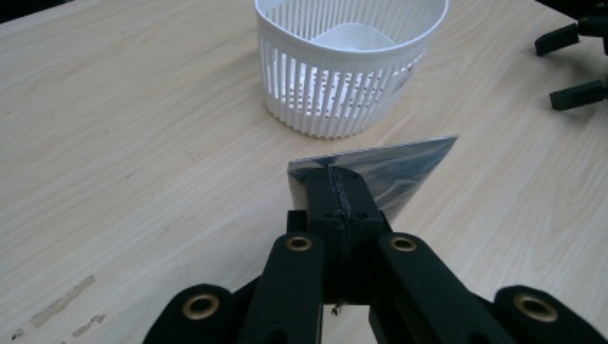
[request] The spot at pixel x=311, y=95: more than 0.5 m from the lens or not? Return a boolean.
[reply] False
[request] Say which is nearer to the lens: the spot at pixel x=258, y=162 or the spot at pixel x=119, y=222.
[reply] spot at pixel x=119, y=222
[request] What is the depth value of the spot at pixel x=410, y=232? In m, please. Leave out the unit.
[reply] 0.246
[request] Estimate the camera's range to the spot at pixel x=3, y=207. In m, please. Leave out the unit.
[reply] 0.227
